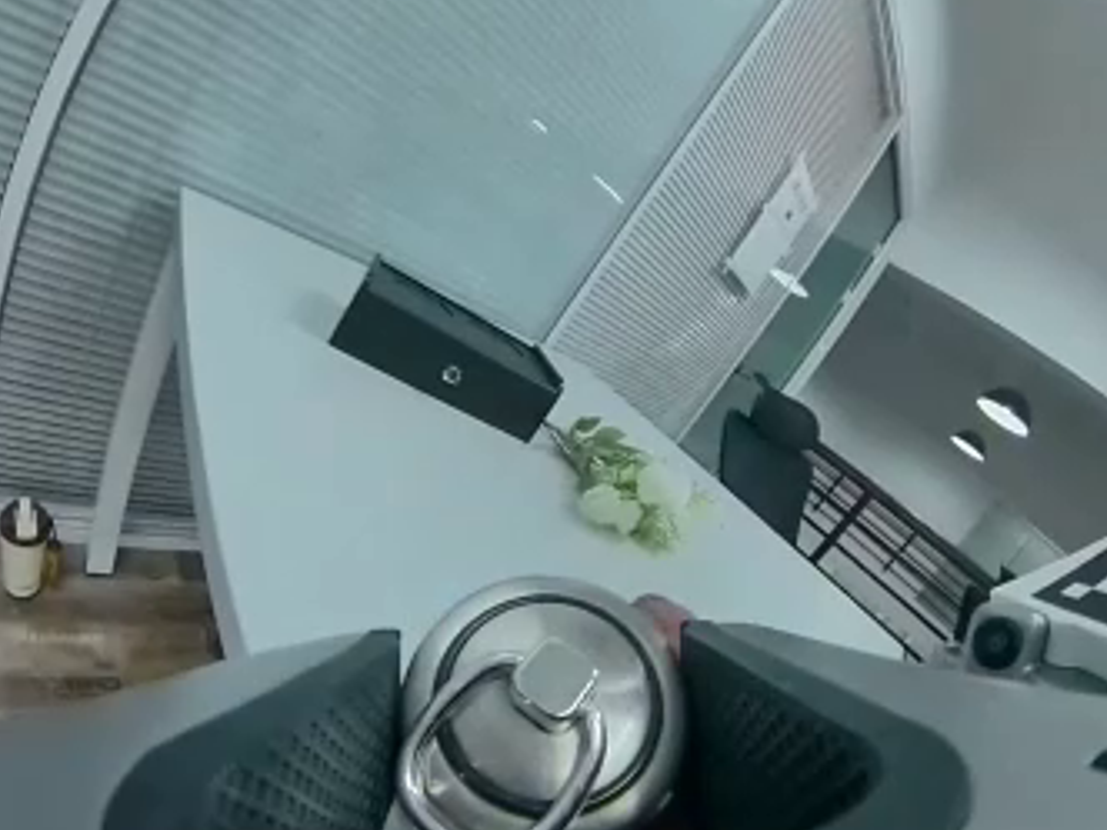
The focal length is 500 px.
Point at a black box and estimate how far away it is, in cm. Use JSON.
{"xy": [401, 325], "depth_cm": 48.5}
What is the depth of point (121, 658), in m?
0.644
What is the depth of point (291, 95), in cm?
64.6
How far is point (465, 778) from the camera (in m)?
0.068
